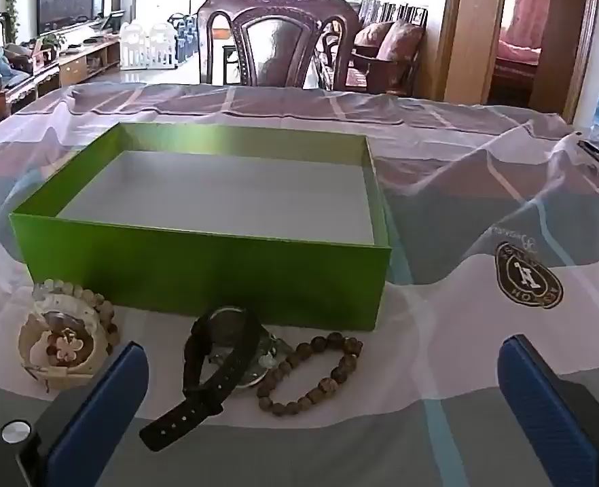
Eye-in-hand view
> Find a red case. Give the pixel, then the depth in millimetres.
This image doesn't seem to have a red case in it.
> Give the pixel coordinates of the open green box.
<202, 270>
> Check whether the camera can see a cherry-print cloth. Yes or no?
No
